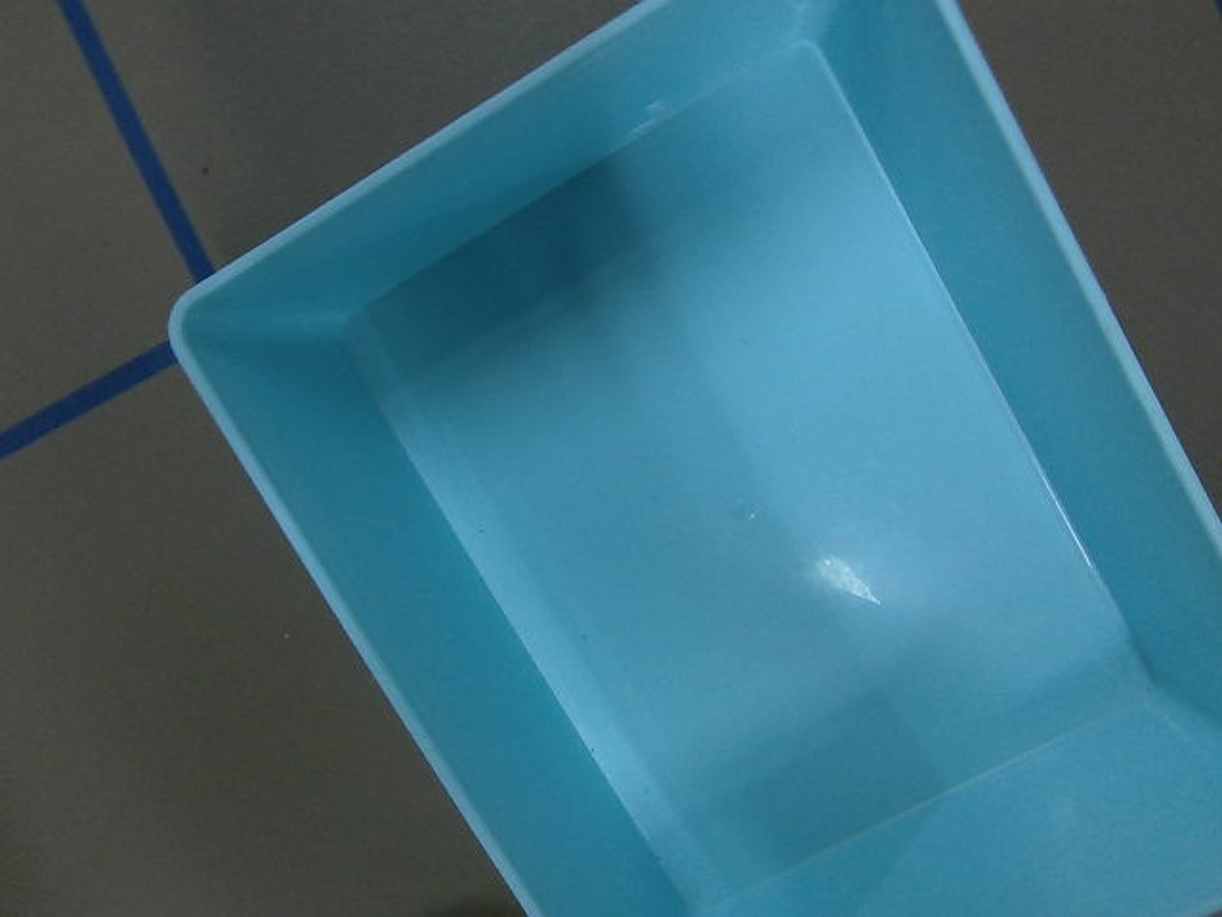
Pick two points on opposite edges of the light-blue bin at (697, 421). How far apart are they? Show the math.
Real span ≈ 24.1 cm
Edge pixels: (432, 761), (1121, 339)
Span in the image = sqrt((1121 - 432)^2 + (761 - 339)^2) = 808 px
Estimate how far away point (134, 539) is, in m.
0.383
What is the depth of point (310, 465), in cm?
29.4
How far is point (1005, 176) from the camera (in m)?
0.257
